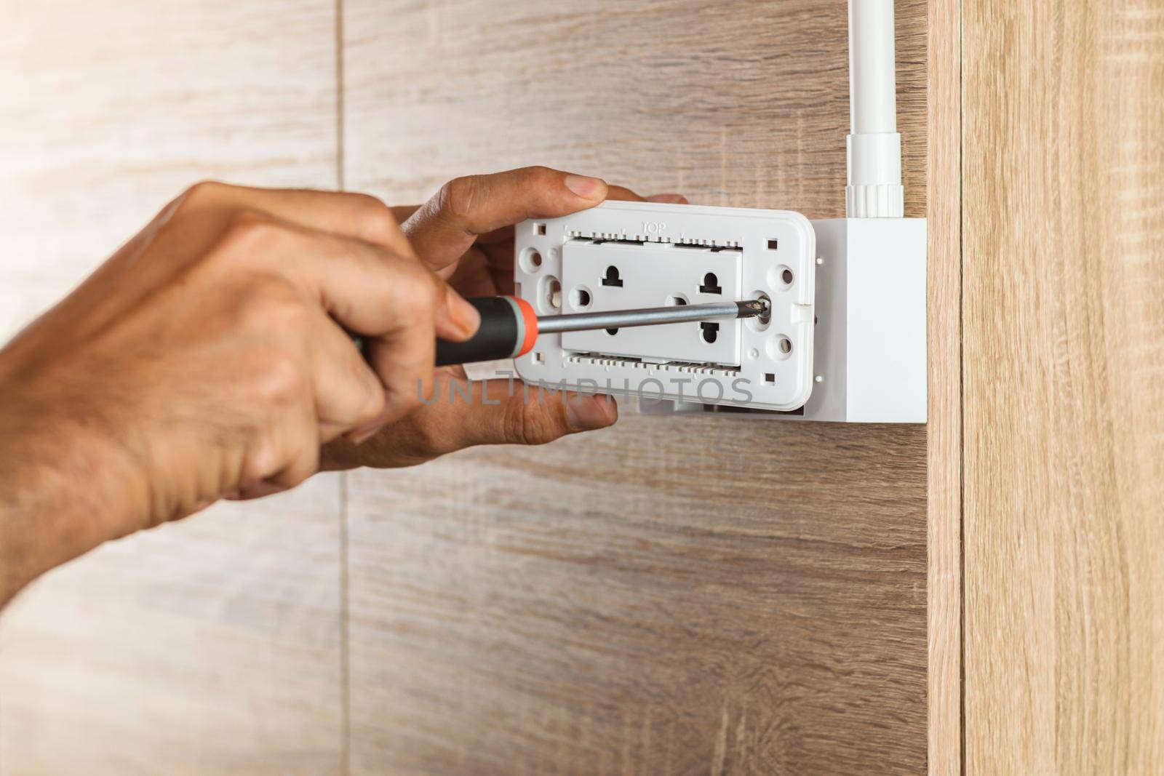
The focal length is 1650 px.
Prompt: Nearer to camera: the point at x=850, y=304, or the point at x=521, y=572?
Response: The point at x=850, y=304.

Prompt: The point at x=660, y=124 and the point at x=166, y=251: which one is nearer to the camera?
Response: The point at x=166, y=251.

Prompt: What's the camera depth reading for the white plastic outlet box @ x=673, y=276? Roughly is fine. Write numbers in words.
Response: Sixty-four centimetres.

Prompt: Report the depth value at the screwdriver. Roughly is fine. Write numbers in words.
Response: Fifty-seven centimetres.

Prompt: Estimate, in the real 3D scene, the distance from the screwdriver @ x=525, y=325 to the white plastic outlet box @ x=673, y=276. Roughly is fine. Write numbers in words.
Response: Nine centimetres.

